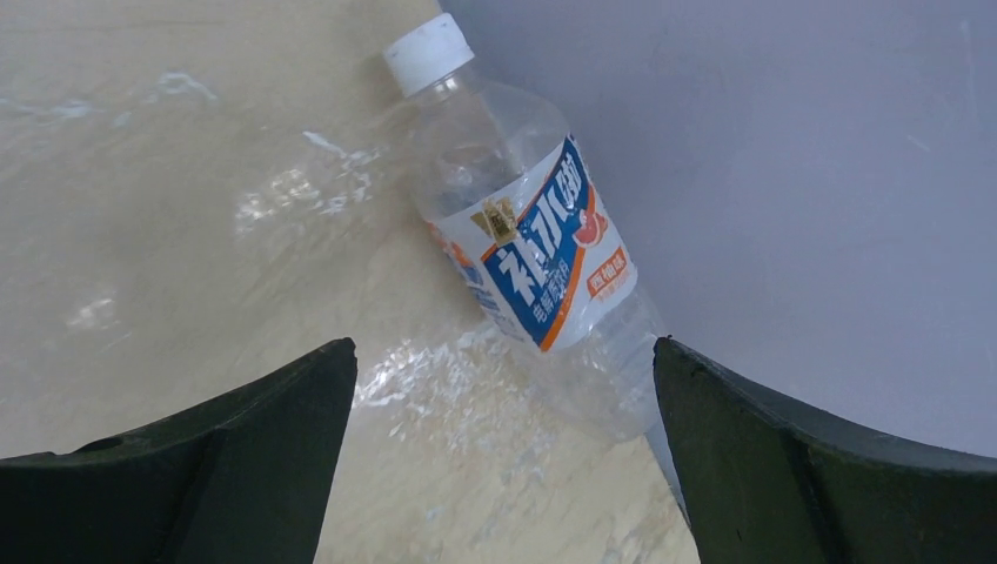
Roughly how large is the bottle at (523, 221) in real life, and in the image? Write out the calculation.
True span ≈ 19.3 cm
Edges: (415, 31), (643, 430)
Span in the image = √((643 − 415)² + (430 − 31)²) = 460 px
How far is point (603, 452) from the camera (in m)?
0.315
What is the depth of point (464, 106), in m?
0.187
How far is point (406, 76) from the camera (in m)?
0.184
